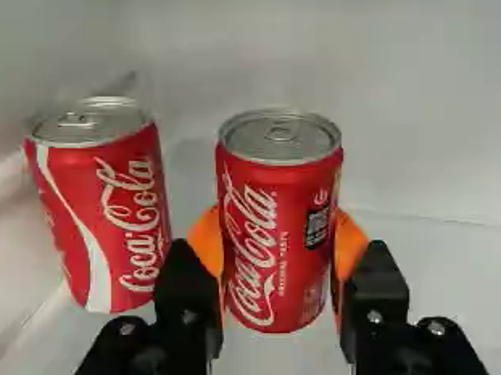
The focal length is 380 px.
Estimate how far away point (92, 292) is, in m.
0.196
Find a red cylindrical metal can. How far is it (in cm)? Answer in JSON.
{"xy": [91, 148], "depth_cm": 16.0}
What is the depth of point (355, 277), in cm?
12.8
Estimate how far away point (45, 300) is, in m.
0.211
